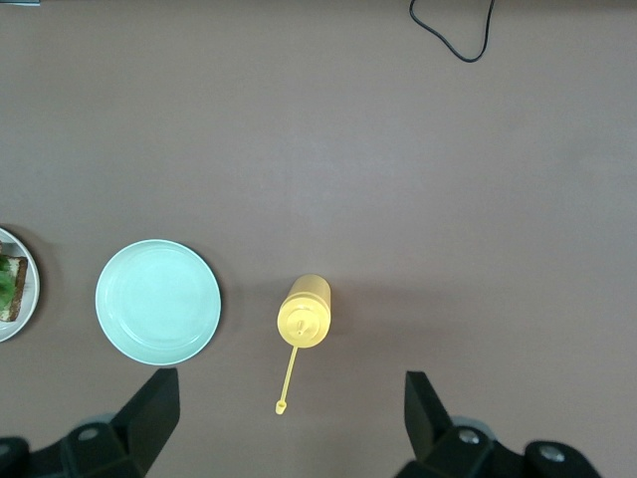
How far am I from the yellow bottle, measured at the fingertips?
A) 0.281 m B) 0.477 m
A) 0.281 m
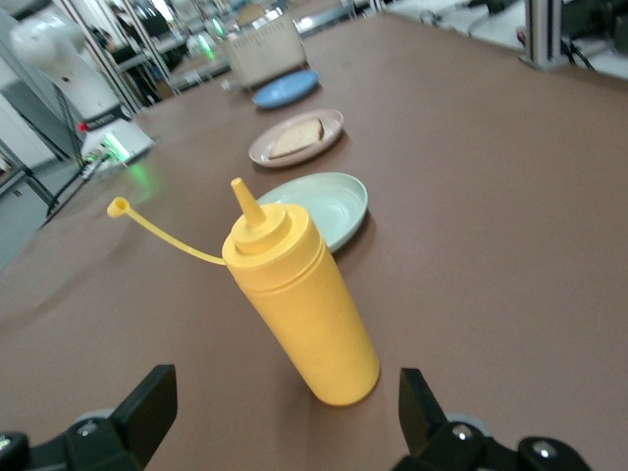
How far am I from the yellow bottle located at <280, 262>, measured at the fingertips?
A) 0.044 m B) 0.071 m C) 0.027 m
B) 0.071 m
